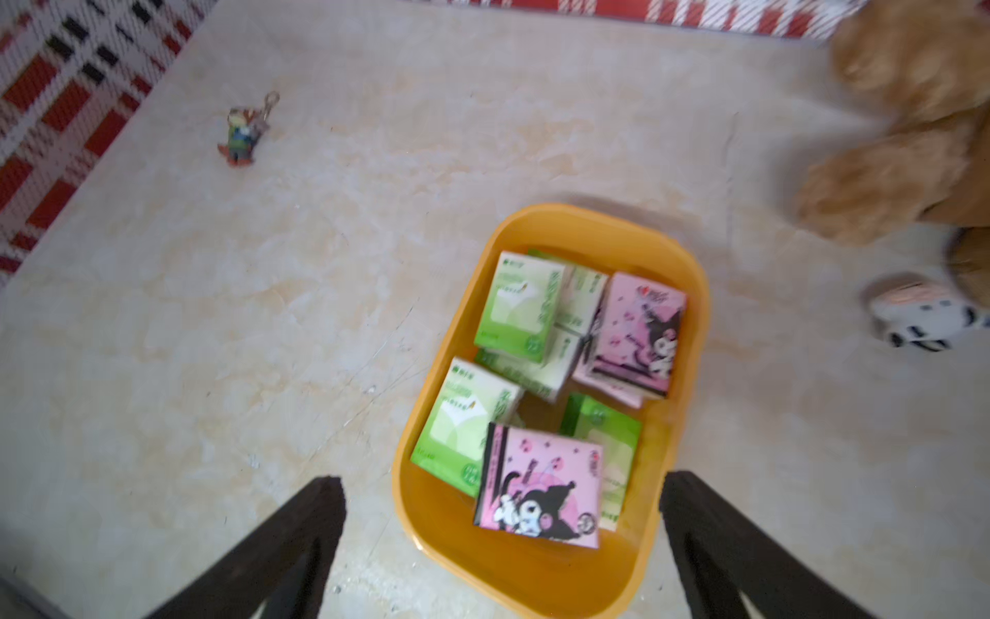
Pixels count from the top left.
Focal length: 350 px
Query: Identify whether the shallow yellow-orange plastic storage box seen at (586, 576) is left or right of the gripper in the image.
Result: right
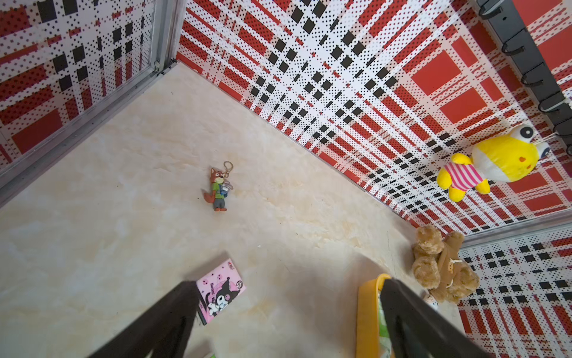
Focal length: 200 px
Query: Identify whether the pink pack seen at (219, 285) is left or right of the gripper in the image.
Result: left
